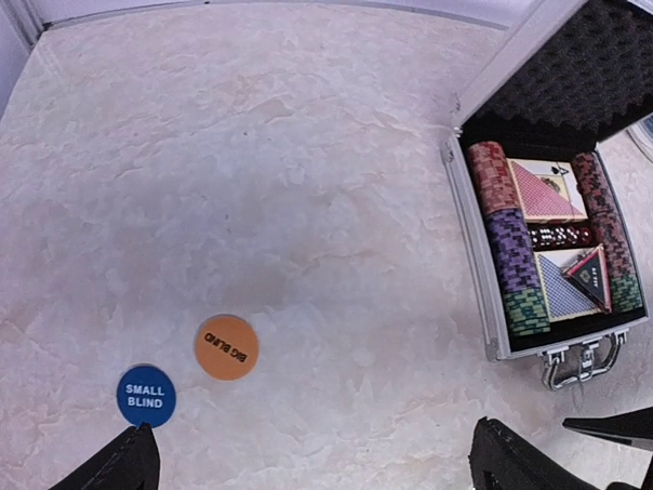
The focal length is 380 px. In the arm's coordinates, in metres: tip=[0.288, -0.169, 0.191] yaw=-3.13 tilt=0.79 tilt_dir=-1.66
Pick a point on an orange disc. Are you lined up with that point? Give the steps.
Orange disc: at (226, 345)
Where the gripper would land if lowered straight down: (286, 410)
Gap right in the picture ~ -0.045 m
Gap up in the picture ~ 0.049 m
Picture right, in the arm's axes = (cos(yaw), sin(yaw)) = (cos(-3.13), sin(-3.13)) = (-1.000, -0.012)
Picture up, in the arm's axes = (-sin(yaw), cos(yaw)) = (0.012, -1.000)
Move = gap right * picture right + gap up * picture up = -0.045 * (-1.000, -0.012) + 0.049 * (0.012, -1.000) = (0.046, -0.048) m
Target = tip + move = (0.288, -0.169) + (0.046, -0.048) = (0.334, -0.217) m
Length of the move = sqrt(0.046**2 + (-0.048)**2) = 0.066 m
Lined up (within 0.02 m)? 0.066 >= 0.02, so no
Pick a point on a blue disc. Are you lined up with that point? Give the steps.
Blue disc: at (147, 397)
Where the gripper would land if lowered straight down: (286, 410)
Gap right in the picture ~ -0.106 m
Gap up in the picture ~ 0.006 m
Picture right, in the arm's axes = (cos(yaw), sin(yaw)) = (cos(-3.13), sin(-3.13)) = (-1.000, -0.012)
Picture up, in the arm's axes = (-sin(yaw), cos(yaw)) = (0.012, -1.000)
Move = gap right * picture right + gap up * picture up = -0.106 * (-1.000, -0.012) + 0.006 * (0.012, -1.000) = (0.106, -0.005) m
Target = tip + move = (0.288, -0.169) + (0.106, -0.005) = (0.394, -0.174) m
Length of the move = sqrt(0.106**2 + (-0.005)**2) = 0.106 m
Lined up (within 0.02 m)? 0.106 >= 0.02, so no
